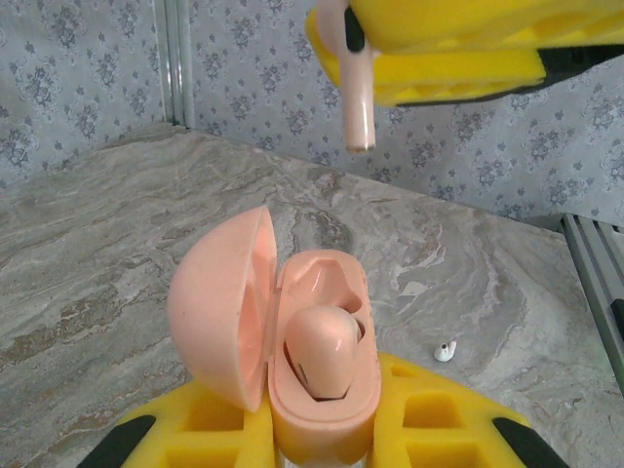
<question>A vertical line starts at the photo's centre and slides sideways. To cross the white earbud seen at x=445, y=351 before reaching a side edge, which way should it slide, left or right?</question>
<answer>right</answer>
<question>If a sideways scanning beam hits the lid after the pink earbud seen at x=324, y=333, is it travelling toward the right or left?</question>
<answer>left</answer>
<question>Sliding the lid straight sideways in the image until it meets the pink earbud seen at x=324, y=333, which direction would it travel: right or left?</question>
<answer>right</answer>
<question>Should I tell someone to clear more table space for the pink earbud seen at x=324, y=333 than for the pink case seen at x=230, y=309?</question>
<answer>no</answer>
